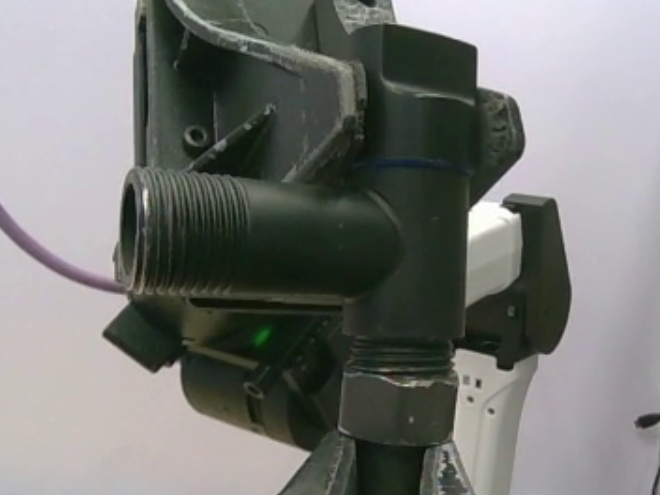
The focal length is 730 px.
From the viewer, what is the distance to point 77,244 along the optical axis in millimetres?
921

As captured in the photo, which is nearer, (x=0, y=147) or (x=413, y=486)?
(x=413, y=486)

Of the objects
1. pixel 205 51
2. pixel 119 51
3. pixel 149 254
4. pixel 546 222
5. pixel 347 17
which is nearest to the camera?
pixel 149 254

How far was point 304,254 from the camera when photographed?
0.125 m

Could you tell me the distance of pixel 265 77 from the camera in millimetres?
165

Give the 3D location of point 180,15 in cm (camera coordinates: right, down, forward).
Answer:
(-3.5, -5.6, 19.1)

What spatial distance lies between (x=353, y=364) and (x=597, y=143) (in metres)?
0.741

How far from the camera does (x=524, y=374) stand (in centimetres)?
53.0

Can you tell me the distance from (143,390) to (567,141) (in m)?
0.592

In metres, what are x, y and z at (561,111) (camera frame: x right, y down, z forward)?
(0.257, -0.151, 0.805)

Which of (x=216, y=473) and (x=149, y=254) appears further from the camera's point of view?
(x=216, y=473)

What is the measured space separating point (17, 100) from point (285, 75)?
83.5 centimetres

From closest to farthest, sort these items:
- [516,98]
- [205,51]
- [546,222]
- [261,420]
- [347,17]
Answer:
1. [205,51]
2. [347,17]
3. [261,420]
4. [546,222]
5. [516,98]

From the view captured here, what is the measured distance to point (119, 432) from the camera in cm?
94.5

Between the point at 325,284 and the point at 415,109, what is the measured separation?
0.034 m

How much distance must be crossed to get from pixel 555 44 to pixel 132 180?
76.2 centimetres

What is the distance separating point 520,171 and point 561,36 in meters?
0.150

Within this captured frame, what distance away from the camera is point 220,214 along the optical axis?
4.70 inches

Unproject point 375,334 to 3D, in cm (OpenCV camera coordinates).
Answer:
(0.8, 1.6, 13.2)

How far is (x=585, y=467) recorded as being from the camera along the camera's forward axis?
2.789 feet

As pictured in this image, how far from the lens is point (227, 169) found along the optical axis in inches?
6.99

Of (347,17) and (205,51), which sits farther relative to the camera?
(347,17)

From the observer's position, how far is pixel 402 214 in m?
0.131
